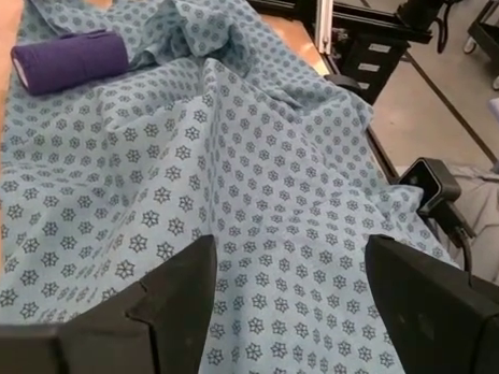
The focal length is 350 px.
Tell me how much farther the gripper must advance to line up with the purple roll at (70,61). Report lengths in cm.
Roughly 26.9 centimeters.
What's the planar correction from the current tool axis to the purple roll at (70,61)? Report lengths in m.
0.196 meters to the left; 0.053 meters up.
